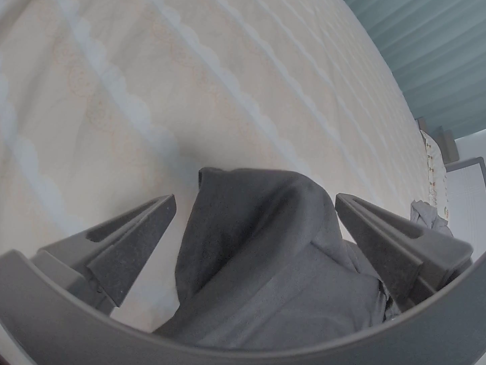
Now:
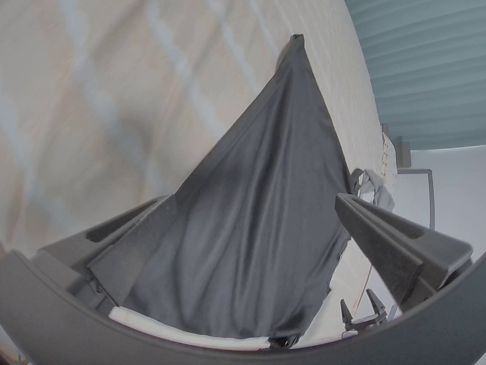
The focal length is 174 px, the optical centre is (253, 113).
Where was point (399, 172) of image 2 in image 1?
[448, 170]
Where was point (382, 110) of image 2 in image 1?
[414, 102]
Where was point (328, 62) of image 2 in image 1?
[327, 86]
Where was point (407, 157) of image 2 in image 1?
[453, 148]
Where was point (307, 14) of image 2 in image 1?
[266, 18]
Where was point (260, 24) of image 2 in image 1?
[106, 91]
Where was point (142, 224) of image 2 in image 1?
on the gripper
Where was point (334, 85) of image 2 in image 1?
[345, 121]
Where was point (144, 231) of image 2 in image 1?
on the gripper
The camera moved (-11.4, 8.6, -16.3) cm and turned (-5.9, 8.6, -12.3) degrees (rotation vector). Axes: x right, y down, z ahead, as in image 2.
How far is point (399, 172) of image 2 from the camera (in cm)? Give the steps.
In image 1: (448, 170)
Lens distortion: too large to triangulate
Depth ≈ 130.4 cm
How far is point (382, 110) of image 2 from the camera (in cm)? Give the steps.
In image 1: (414, 102)
Lens distortion: too large to triangulate
Depth ≈ 144.6 cm
